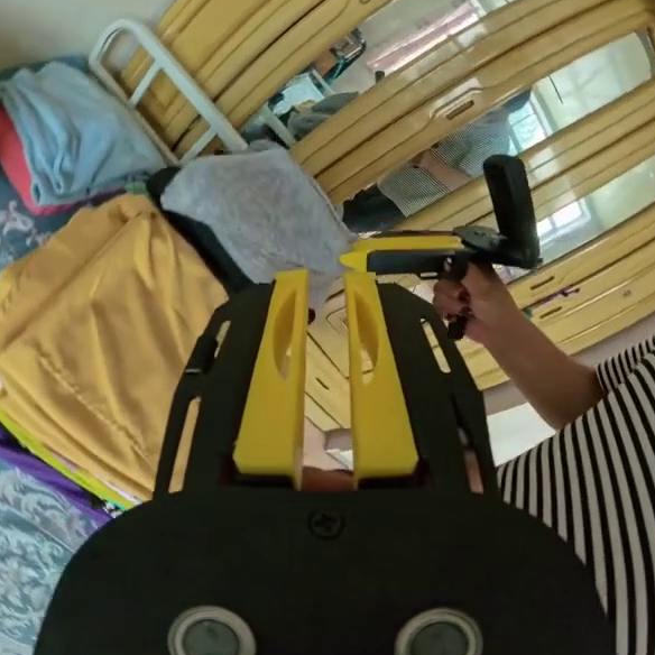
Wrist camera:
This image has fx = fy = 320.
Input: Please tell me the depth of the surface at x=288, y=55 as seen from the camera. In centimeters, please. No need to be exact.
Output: 87 cm
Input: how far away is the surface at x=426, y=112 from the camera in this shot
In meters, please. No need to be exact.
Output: 0.93 m
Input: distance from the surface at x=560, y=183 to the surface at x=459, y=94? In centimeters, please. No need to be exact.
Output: 53 cm
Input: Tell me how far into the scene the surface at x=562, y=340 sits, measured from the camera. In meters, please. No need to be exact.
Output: 1.40 m
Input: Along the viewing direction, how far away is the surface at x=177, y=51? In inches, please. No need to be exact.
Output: 33 in
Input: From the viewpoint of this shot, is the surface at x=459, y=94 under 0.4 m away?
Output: Nope
